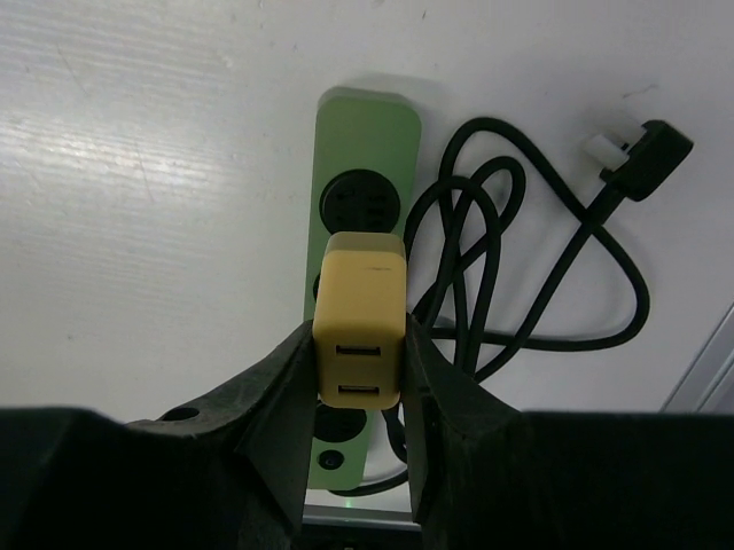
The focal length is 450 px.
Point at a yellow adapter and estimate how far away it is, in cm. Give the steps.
Position in the image: (362, 283)
Opposite edges: (356, 407), (363, 233)
Apparent size = √((363 − 356)² + (407 − 233)²) = 174 px
Actual size ≈ 5.6 cm
Distance = focal length × actual size ÷ apparent size = 450 × 5.6 ÷ 174 = 14.5 cm
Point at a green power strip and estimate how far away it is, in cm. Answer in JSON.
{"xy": [368, 131], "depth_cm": 19.4}
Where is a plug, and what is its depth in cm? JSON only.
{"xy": [635, 166], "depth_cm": 20.6}
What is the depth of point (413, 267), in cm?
25.7
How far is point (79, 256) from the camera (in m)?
0.24
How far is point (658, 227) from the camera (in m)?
0.26
